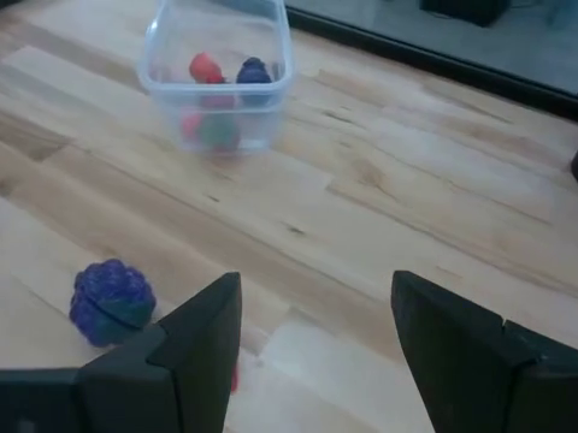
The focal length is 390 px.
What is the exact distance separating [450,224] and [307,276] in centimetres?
13.7

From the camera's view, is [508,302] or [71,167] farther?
[71,167]

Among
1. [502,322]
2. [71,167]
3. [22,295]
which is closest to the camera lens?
[502,322]

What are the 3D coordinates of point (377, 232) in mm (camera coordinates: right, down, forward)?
(73, 13, 325)

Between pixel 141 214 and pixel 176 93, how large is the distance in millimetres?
102

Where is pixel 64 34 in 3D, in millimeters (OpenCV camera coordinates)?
(-288, -234, 491)

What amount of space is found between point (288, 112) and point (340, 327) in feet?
0.80

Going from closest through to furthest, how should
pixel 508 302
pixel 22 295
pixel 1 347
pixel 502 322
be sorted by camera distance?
pixel 502 322, pixel 1 347, pixel 22 295, pixel 508 302

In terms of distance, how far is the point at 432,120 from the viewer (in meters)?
0.43

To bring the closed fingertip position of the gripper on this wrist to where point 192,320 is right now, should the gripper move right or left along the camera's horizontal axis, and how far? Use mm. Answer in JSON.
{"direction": "left", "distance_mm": 27}

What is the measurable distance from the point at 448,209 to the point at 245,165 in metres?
0.19

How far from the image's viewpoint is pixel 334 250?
311mm

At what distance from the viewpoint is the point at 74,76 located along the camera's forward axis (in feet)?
1.43

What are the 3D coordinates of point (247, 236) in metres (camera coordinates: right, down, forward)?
(-0.033, 0.016, 0.313)

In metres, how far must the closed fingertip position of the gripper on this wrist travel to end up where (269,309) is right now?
0.17

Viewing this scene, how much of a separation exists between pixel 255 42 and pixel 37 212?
13.23 inches

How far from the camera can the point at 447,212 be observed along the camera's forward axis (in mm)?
345

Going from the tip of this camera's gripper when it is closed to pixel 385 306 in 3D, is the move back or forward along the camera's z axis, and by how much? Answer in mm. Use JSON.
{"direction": "forward", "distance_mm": 174}

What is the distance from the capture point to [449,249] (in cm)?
31.9

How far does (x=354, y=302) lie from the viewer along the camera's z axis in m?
0.28

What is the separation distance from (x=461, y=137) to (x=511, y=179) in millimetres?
67

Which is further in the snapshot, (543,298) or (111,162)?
(111,162)

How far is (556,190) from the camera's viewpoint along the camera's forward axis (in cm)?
37.2

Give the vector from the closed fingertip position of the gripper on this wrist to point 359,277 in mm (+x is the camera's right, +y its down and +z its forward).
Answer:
(45, 27, 187)

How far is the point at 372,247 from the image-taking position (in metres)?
0.32

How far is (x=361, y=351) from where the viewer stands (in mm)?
260

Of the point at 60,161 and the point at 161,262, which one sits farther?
the point at 60,161
